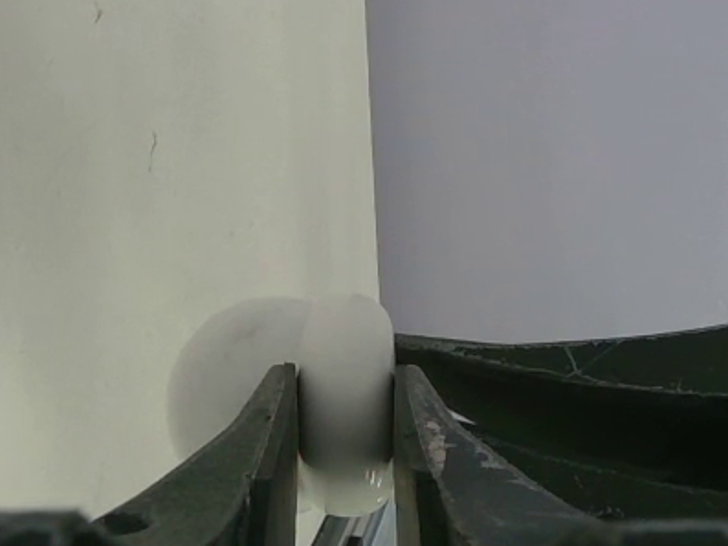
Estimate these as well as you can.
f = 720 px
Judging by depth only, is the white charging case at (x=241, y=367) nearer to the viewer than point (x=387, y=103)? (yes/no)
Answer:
yes
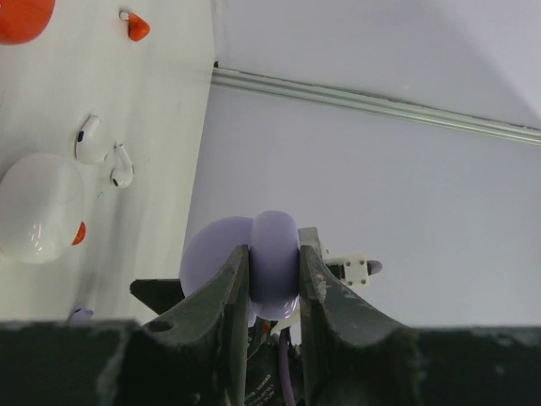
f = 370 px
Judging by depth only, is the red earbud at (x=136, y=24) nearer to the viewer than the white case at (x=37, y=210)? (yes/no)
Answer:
no
